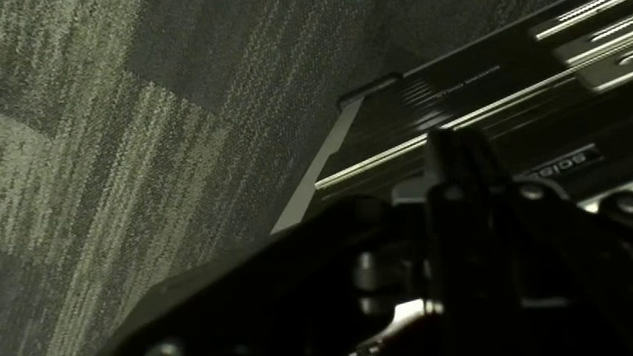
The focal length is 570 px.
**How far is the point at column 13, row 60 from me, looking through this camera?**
107.8 cm

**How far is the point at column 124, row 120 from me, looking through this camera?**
108.0 cm

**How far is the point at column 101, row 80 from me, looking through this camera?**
105.6 cm

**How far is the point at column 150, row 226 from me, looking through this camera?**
117.0 cm

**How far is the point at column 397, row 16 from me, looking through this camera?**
89.7 cm

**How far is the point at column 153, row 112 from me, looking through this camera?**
106.1 cm

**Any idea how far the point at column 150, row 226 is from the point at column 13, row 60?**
38.5 cm

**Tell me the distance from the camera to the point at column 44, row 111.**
110.9 cm

